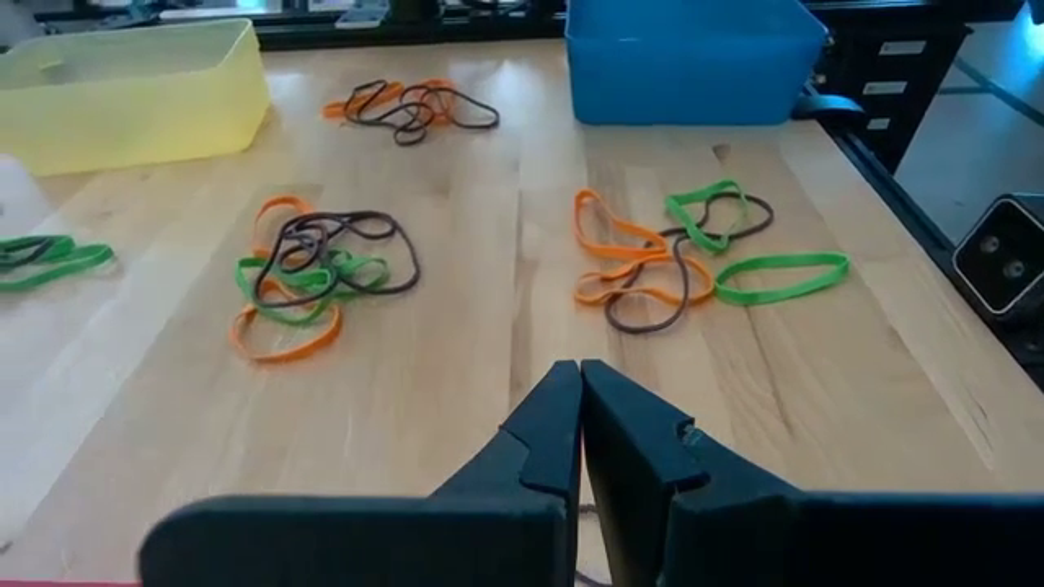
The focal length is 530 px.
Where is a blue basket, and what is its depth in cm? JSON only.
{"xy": [679, 62], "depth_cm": 37.6}
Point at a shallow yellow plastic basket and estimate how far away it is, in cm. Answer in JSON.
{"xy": [136, 97], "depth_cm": 37.5}
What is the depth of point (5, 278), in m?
0.314
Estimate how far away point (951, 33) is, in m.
0.550
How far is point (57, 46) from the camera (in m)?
0.447
